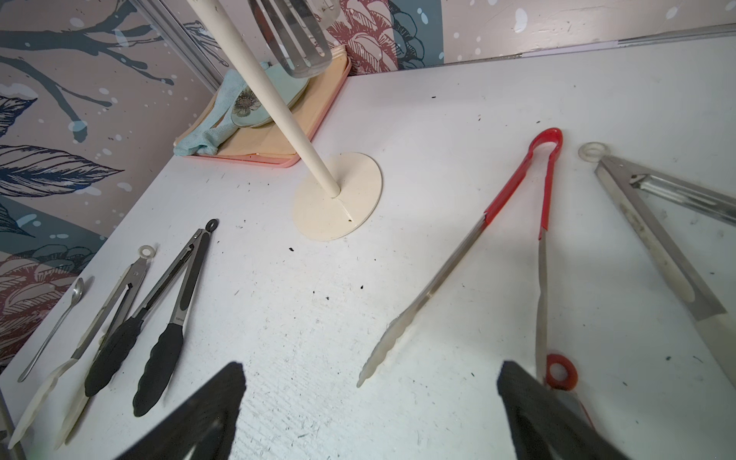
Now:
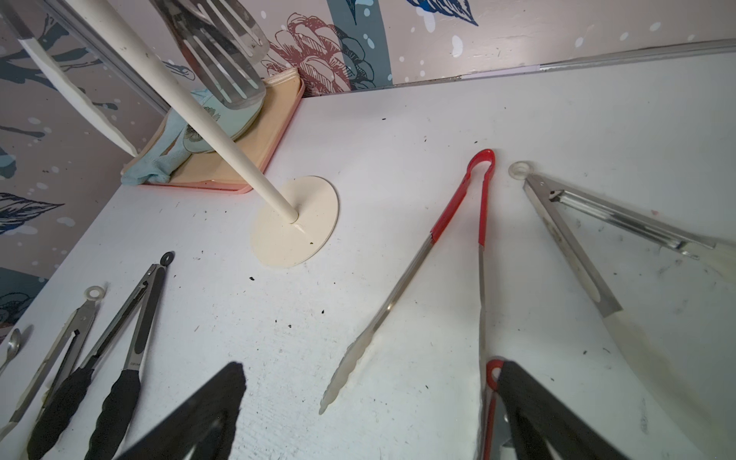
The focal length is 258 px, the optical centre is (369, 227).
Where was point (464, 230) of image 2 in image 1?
[521, 214]
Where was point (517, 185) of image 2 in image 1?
[587, 169]
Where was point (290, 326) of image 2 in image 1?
[328, 298]
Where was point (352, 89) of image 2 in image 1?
[399, 68]
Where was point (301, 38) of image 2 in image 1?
[352, 13]
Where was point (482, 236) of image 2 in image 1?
[544, 220]
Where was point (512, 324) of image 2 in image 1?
[576, 319]
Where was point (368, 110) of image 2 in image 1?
[417, 89]
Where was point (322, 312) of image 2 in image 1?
[361, 287]
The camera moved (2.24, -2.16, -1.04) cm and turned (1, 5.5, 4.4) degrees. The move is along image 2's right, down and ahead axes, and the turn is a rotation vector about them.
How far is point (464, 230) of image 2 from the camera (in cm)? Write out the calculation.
In image 1: (521, 214)
Lens distortion: small
Without the rotation = (521, 214) rotated by (-1, -5.5, -4.4) degrees = (488, 209)
Shift in x = 488 - 464 = 24 px
Pixels from centre = 488 - 369 = 119 px
Depth = (focal length · move right - pixels from centre · move ahead) / shift = (258 · 2.24 - 119 · (-1.04)) / 24 = (577.92 - (-123.76)) / 24 = 701.68 / 24 = 29.2 cm
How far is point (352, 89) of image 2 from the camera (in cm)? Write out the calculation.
In image 1: (399, 68)
Lens distortion: small, but non-square pixels can throw off triangulation
Estimated depth ≈ 51.2 cm
